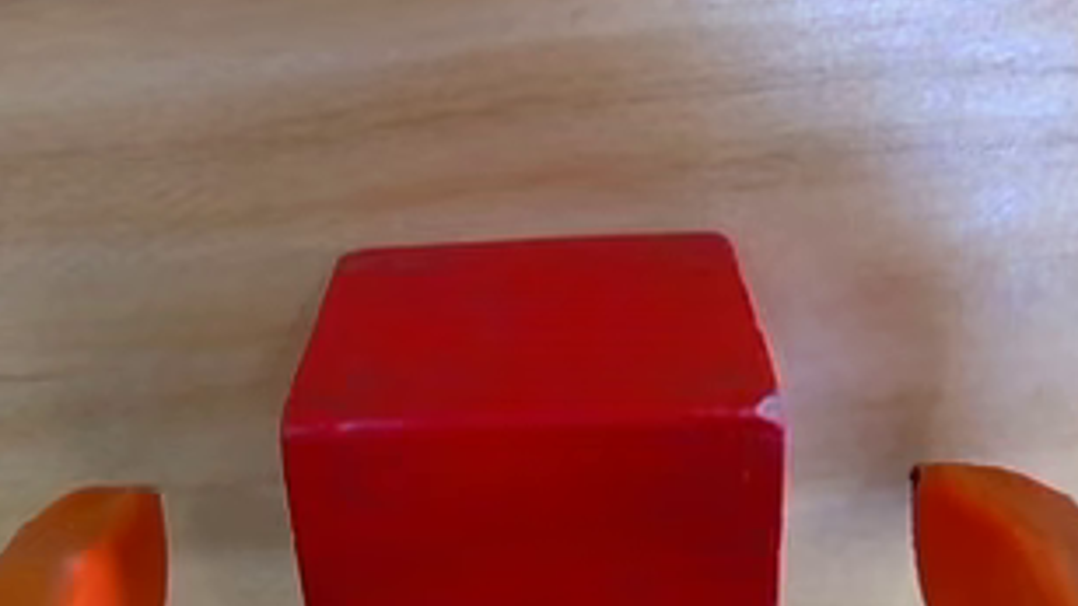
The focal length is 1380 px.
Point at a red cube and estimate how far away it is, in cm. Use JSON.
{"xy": [533, 436], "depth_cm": 10.5}
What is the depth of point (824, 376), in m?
0.149
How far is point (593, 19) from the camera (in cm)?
13.1
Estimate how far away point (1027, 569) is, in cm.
11.6
